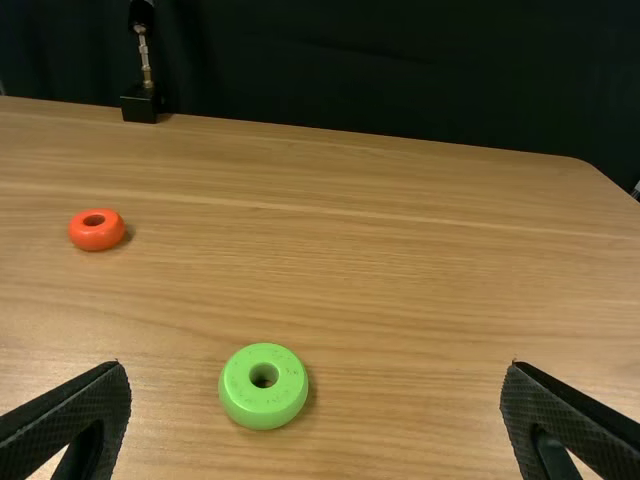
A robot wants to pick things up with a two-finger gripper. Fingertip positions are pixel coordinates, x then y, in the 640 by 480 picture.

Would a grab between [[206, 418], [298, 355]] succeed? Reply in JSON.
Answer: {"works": true}

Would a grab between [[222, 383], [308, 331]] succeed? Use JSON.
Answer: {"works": false, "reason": "finger_hits_object"}

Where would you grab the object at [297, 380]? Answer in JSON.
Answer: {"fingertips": [[201, 391], [323, 394]]}

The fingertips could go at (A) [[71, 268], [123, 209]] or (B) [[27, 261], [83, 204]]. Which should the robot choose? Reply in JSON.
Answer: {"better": "A", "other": "misses"}

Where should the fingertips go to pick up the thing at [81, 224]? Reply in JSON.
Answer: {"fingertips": [[57, 245], [138, 228]]}

